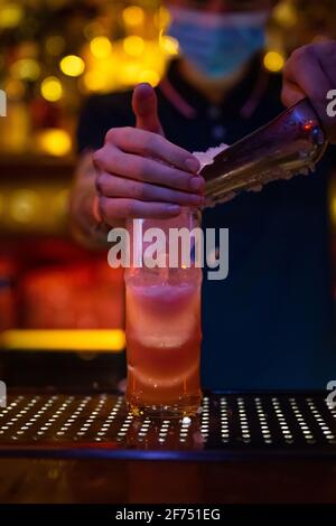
Would you say the blue face mask seen at (217, 38) or the metal scoop seen at (268, 155) is farther from the camera? Tell me briefly.
It would be the blue face mask.
